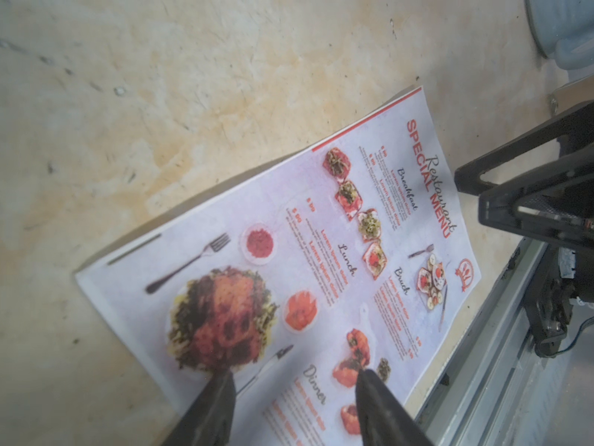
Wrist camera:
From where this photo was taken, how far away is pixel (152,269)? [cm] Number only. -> 8.0
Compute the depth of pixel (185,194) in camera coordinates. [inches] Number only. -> 3.5
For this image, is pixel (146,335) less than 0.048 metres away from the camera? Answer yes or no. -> No
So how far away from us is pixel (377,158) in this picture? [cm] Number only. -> 14.6
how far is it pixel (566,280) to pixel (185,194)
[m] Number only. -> 0.361
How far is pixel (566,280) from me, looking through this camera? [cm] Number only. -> 25.9
